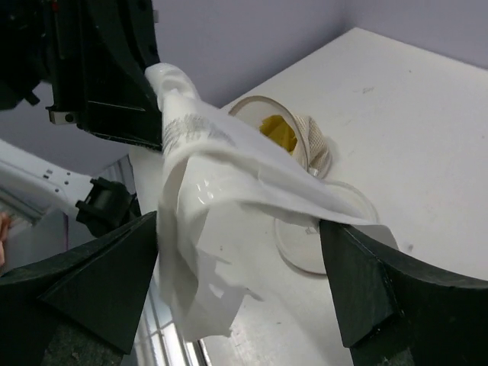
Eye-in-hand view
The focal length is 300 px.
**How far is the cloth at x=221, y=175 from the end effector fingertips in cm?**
3.5 cm

